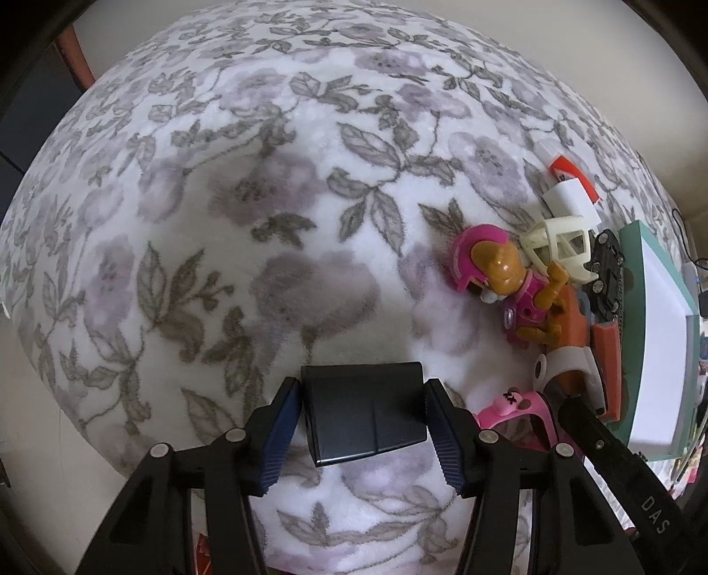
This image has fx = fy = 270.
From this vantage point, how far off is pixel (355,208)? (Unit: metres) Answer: 0.149 metres
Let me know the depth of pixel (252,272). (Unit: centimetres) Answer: 13.7 centimetres
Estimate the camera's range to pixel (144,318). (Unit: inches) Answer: 5.0 inches
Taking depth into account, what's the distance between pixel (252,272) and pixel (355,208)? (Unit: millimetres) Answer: 69 millimetres
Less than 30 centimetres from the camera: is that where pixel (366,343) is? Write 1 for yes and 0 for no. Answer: 1
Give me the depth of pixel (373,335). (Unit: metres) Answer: 0.138 metres
